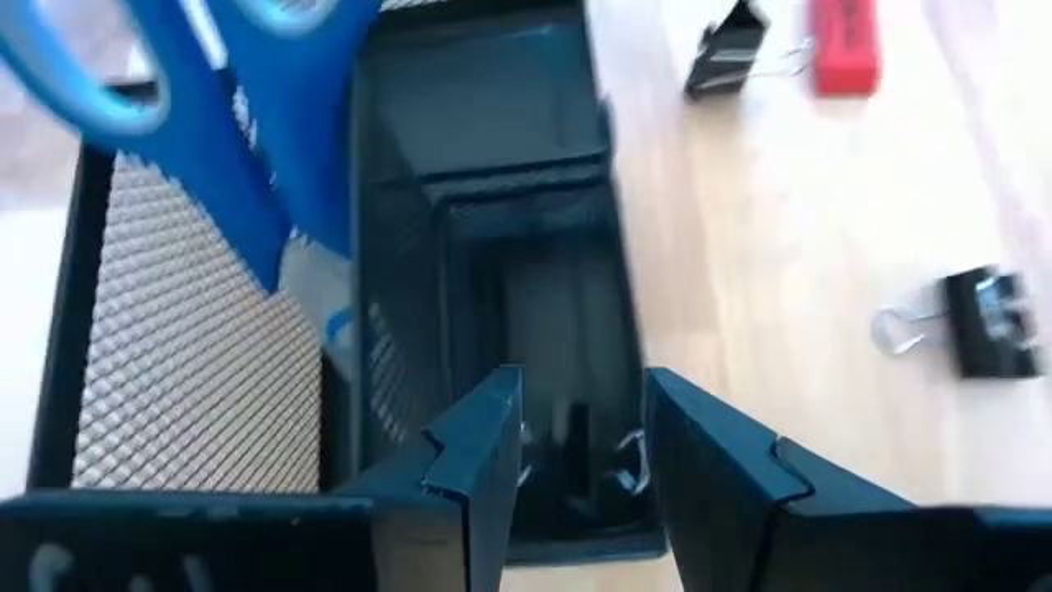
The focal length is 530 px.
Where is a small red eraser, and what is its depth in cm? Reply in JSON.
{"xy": [845, 64], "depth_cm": 19.0}
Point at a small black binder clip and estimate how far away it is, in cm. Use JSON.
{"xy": [729, 46], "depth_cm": 17.6}
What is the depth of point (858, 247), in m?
0.18
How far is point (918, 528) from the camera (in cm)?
4.0
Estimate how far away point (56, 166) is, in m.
0.23
